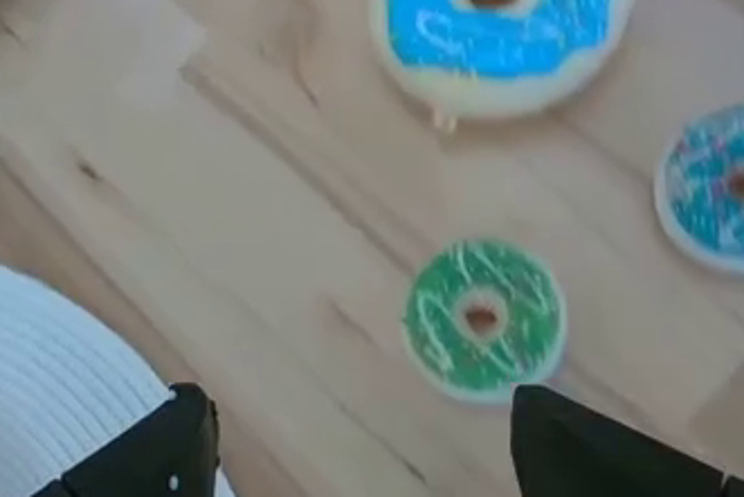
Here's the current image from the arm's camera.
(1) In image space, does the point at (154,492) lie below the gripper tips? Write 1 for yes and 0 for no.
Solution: 1.
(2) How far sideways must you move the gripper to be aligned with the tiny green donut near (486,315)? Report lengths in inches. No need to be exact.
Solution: Best guess: 2 in to the right.
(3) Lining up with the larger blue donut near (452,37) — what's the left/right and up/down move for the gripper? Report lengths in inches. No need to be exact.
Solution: About 1 in to the right and 2 in up.
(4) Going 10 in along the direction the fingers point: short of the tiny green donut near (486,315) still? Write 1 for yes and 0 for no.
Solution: 0
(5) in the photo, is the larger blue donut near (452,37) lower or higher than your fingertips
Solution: In the photo, the larger blue donut near (452,37) appears higher than the fingertips.
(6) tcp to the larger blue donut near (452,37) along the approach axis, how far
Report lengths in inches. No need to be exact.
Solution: That'd be 6 in.
